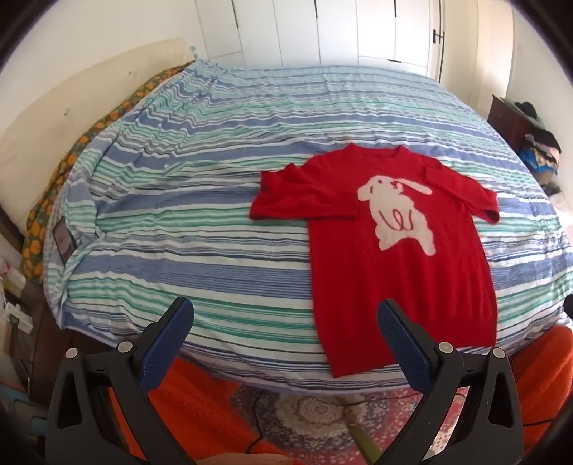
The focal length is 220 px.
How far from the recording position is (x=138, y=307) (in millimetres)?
308

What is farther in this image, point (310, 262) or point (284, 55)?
point (284, 55)

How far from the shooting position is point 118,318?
11.59 inches

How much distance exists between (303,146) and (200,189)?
28.6cm

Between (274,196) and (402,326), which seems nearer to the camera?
(402,326)

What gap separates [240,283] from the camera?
0.329 meters

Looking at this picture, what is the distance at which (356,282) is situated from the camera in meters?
0.303

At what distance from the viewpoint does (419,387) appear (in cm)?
5.7

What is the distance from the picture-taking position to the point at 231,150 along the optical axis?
22.93 inches

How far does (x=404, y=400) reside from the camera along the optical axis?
499 mm

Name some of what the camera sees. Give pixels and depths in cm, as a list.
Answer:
- striped bedspread (201, 229): 41.2 cm
- red sweater (398, 272): 29.9 cm

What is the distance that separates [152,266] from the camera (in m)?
0.367

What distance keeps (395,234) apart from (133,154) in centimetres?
76.1

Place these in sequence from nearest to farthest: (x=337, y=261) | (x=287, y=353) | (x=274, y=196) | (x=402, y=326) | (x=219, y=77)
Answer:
(x=402, y=326) < (x=287, y=353) < (x=337, y=261) < (x=274, y=196) < (x=219, y=77)

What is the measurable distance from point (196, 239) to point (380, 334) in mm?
350

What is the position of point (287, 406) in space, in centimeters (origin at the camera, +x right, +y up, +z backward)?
(1.1, -54.5, -55.5)

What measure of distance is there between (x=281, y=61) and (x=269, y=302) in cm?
235.0

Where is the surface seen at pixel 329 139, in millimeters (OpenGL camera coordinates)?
(125, 268, -558)
